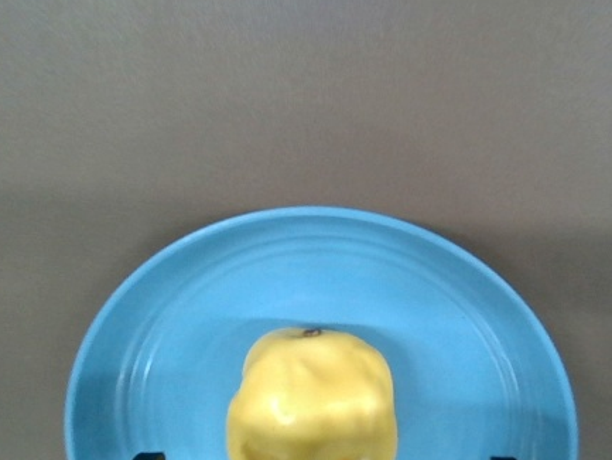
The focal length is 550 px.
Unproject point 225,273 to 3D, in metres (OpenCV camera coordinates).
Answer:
(-0.030, 0.017, 0.213)

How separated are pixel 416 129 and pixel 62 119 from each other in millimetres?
131

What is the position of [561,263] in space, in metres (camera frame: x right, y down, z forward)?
(0.098, 0.013, 0.199)

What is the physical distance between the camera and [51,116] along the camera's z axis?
0.217m

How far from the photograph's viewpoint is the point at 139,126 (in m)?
0.213

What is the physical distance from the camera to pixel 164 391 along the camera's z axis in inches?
8.93

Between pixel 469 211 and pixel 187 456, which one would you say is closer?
pixel 469 211

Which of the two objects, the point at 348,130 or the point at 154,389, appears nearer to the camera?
the point at 348,130

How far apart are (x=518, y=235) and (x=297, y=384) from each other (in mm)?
99

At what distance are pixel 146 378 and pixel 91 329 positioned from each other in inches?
1.31

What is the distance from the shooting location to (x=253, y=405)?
179mm

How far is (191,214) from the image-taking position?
217 mm

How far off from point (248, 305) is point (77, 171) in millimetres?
82

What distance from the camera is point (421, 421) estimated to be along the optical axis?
8.43 inches

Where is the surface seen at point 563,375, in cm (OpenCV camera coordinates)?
(9.2, 5.2, 18.4)

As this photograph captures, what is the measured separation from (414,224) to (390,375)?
0.057 metres

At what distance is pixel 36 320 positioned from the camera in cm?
23.4

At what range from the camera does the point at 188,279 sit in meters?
0.213

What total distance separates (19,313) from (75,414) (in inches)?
1.95

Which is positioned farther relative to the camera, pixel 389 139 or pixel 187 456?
pixel 187 456

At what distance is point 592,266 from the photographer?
7.79 inches
